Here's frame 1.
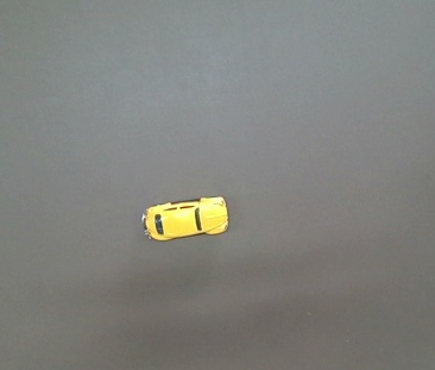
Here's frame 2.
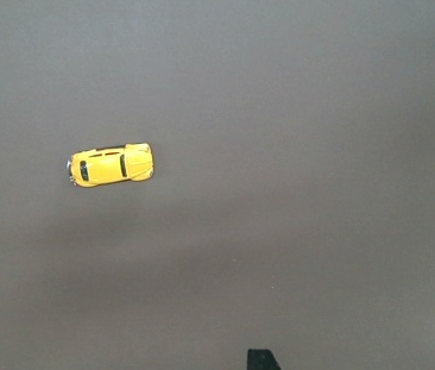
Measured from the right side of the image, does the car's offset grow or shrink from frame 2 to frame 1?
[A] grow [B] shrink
[B] shrink
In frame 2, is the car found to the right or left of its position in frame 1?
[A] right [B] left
[B] left
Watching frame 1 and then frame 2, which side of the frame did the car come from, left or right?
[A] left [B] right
[B] right
